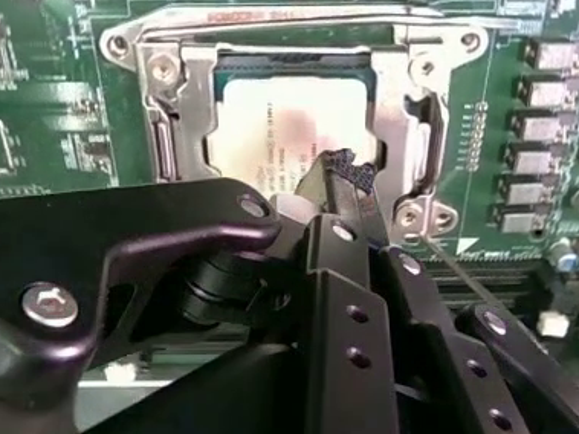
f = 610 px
The camera sees the surface at (434,2) at a depth of 16 cm.
In this image, the depth of the surface at (472,402) is roughly 8 cm.
In this image, the depth of the surface at (503,281) is roughly 20 cm.
